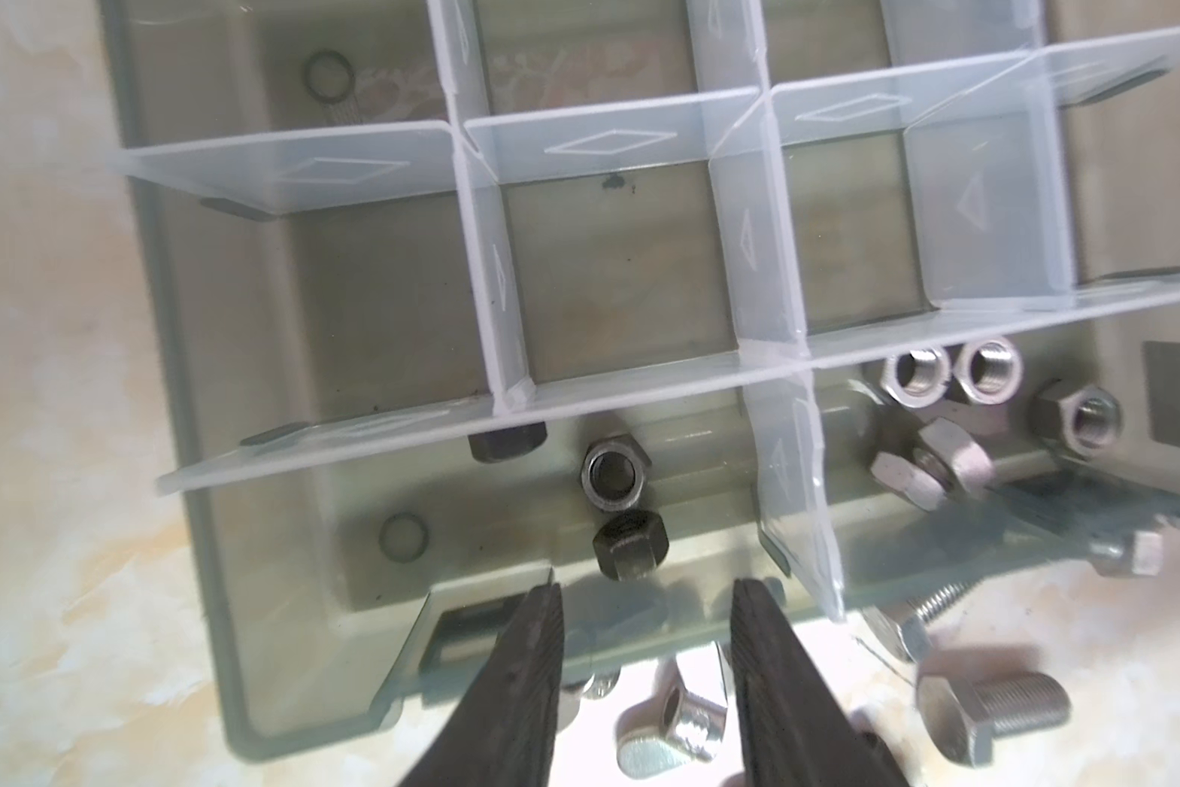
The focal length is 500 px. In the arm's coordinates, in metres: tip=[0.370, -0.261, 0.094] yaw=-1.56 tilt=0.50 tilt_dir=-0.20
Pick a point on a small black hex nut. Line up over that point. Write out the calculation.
Small black hex nut: pixel (632, 542)
Going straight down, the gripper lands at: (615, 511)
Offset right in the image ≈ 0.005 m
Offset up in the image ≈ -0.008 m
Image right, in the arm's axes = (cos(yaw), sin(yaw)) = (cos(-1.56), sin(-1.56)) = (0.011, -1.000)
Image up, in the arm's axes = (-sin(yaw), cos(yaw)) = (1.000, 0.011)
Move = offset right × image right + offset up × image up = 0.005 × (0.011, -1.000) + (-0.008) × (1.000, 0.011) = (-0.008, -0.005) m
Goal = tip + move = (0.370, -0.261) + (-0.008, -0.005) = (0.362, -0.266) m
Length of the move = √((-0.008)² + (-0.005)²) = 0.009 m
Already lined up (within 0.02 m)? 0.009 < 0.02, so yes
